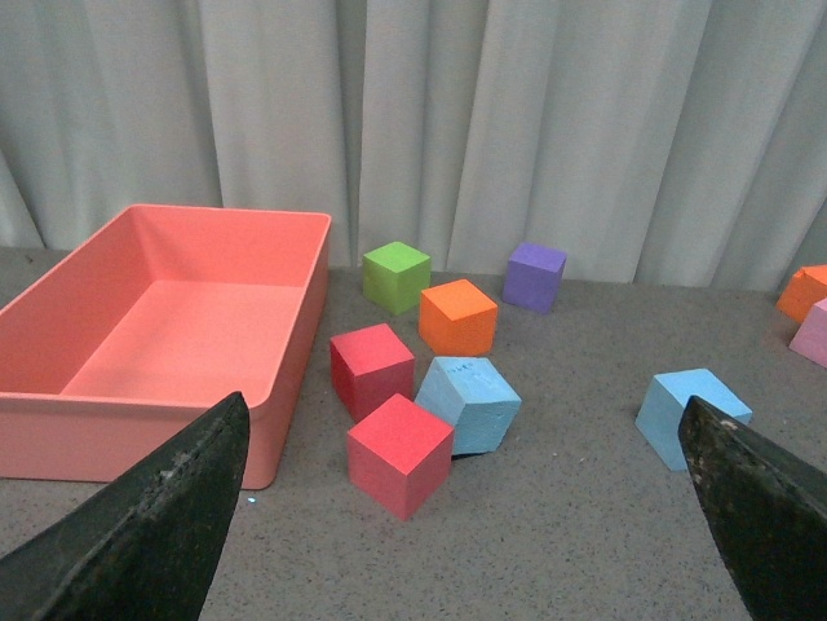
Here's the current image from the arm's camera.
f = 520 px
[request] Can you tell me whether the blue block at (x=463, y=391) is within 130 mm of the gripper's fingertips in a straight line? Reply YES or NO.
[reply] NO
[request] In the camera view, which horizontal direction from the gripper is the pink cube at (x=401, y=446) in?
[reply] Left
